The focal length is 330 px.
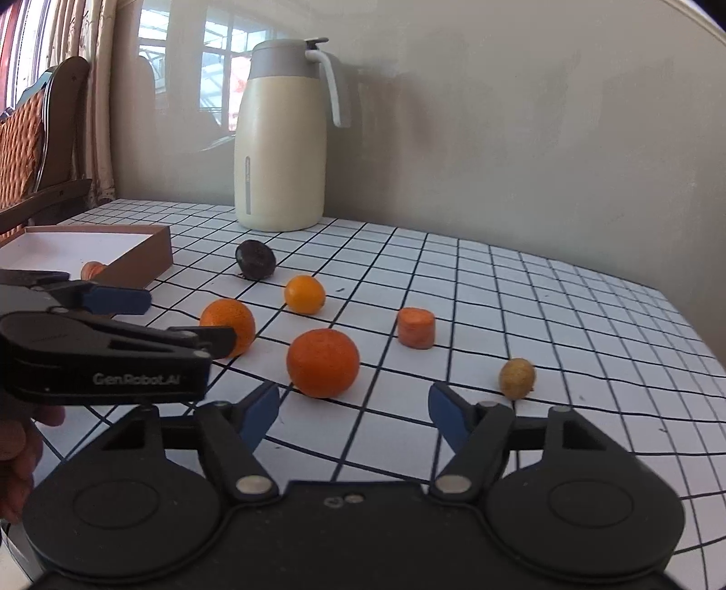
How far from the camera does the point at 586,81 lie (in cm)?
33.3

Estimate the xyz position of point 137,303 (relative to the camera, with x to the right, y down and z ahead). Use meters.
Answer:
(-0.151, -0.004, 0.202)

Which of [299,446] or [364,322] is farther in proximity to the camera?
[364,322]

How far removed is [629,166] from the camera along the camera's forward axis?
1.200 feet

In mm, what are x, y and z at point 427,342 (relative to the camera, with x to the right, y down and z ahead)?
(54, 24, 245)

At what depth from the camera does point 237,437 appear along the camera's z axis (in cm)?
7.3

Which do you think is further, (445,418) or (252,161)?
(252,161)

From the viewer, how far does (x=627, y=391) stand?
20.7 cm

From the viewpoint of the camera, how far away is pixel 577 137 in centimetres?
38.1

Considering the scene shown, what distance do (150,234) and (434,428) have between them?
34.8 cm

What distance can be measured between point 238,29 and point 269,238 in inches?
17.08

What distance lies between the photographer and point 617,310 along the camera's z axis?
0.331 meters

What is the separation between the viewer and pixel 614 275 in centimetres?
45.0

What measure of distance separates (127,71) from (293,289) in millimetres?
789

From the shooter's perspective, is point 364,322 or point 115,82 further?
point 115,82

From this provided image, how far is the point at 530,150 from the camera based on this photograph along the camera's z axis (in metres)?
0.418

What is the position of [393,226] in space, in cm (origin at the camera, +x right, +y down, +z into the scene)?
(6.3, -13.4, 53.9)

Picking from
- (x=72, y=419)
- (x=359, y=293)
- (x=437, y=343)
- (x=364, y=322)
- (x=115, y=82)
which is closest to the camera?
(x=72, y=419)

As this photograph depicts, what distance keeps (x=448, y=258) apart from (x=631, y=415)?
28.7 centimetres

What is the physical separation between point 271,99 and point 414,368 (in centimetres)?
36.8

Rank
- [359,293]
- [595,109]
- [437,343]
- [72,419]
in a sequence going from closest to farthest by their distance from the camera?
[72,419]
[437,343]
[359,293]
[595,109]

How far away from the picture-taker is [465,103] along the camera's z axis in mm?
417

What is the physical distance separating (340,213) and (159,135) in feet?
1.523
